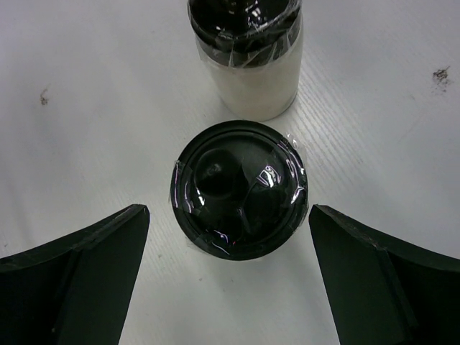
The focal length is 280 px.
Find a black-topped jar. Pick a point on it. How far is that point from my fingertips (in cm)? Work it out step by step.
Where the fingertips would meet: at (227, 211), depth ≈ 14.9 cm
Black-topped jar: at (227, 206), depth ≈ 11.8 cm
Forward = object depth − fingertip depth = 11.8 − 14.9 = -3.1 cm
Right of the fingertips ≈ 0.0 cm
Down from the fingertips ≈ -0.6 cm
Distance = √(forward² + right² + down²) = √((-3.1)² + 0.0² + (-0.6)²) = 3.2 cm
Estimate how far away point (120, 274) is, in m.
0.115
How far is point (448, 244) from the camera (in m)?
0.198
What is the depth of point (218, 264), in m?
0.226
